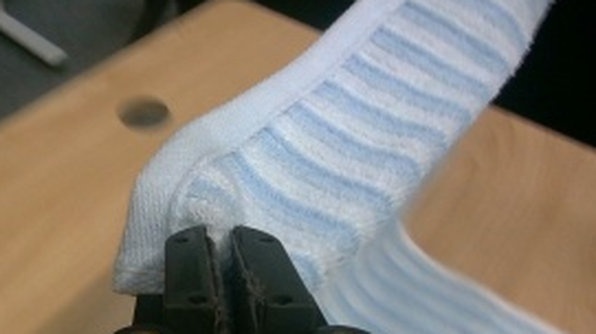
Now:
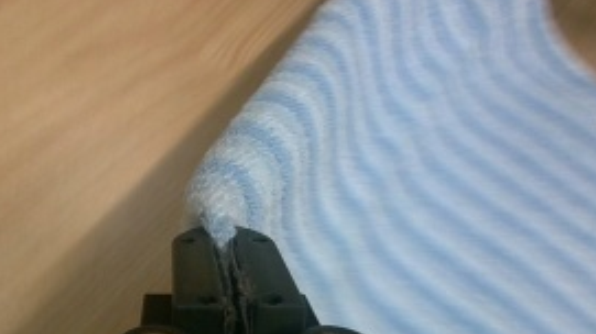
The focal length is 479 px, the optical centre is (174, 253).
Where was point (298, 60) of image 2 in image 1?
hidden
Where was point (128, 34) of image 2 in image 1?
hidden
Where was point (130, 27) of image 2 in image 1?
hidden
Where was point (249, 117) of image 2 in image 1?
out of view
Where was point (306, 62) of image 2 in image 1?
hidden
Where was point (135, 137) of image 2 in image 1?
out of view
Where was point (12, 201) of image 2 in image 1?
out of view
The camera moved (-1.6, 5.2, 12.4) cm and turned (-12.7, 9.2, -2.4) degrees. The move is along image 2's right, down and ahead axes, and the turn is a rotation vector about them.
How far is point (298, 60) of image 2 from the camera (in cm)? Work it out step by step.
Same point in image 1: hidden, so can't triangulate
Depth ~ 18.5 cm
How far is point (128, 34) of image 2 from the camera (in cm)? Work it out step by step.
Same point in image 1: hidden, so can't triangulate
Depth ~ 21.1 cm
